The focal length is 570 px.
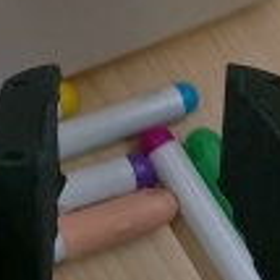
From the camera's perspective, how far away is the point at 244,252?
226 mm

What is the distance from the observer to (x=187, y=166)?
23.3 cm

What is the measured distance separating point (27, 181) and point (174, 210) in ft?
0.540

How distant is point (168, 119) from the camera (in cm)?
24.2

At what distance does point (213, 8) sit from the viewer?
0.248m

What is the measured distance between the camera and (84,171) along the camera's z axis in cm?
22.3

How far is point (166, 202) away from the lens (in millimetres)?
229

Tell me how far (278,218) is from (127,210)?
0.145 metres

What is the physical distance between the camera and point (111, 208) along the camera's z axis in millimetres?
220

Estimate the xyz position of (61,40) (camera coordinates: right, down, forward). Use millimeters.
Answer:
(-28, -35, 197)

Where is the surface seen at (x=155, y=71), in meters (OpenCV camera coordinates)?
(0.007, -0.031, 0.258)

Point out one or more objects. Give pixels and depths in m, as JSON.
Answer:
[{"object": "magenta-capped marker", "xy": [200, 215], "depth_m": 0.228}]

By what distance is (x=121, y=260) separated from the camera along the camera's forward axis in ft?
0.749
